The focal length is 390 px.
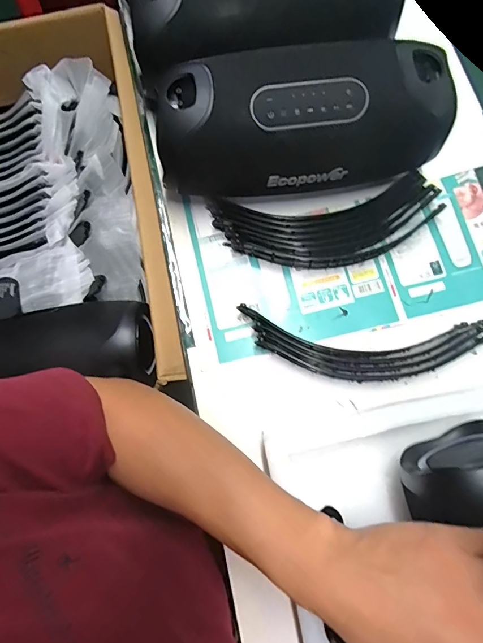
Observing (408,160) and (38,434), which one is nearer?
(38,434)

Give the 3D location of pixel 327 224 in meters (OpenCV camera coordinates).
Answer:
(0.097, -0.109, 0.435)

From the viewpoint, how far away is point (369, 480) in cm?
37.7

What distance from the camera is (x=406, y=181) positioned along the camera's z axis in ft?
1.43

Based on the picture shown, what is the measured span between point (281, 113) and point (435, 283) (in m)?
0.25

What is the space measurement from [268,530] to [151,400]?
139 mm

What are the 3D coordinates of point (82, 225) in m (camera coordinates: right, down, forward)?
(-0.230, -0.139, 0.563)

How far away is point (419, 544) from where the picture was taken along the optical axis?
0.843ft

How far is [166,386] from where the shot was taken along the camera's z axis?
45.5 centimetres

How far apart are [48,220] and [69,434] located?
1.300 feet

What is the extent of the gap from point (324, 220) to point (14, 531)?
387 mm

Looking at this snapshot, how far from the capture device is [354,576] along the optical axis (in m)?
0.25

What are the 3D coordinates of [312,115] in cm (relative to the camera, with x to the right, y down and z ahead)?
(6.5, -18.8, 35.3)

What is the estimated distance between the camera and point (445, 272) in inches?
17.39

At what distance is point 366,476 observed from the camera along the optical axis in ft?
1.24

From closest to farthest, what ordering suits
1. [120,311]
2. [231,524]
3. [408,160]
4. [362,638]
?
1. [362,638]
2. [231,524]
3. [408,160]
4. [120,311]

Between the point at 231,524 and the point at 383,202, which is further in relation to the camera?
the point at 383,202

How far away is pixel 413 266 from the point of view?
44.6cm

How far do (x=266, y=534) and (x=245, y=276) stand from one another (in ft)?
0.88

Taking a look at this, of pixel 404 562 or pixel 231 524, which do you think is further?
pixel 231 524

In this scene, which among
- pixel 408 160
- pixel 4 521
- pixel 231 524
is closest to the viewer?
pixel 4 521

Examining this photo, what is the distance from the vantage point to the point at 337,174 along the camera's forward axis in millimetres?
397

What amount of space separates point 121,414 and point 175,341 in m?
0.16
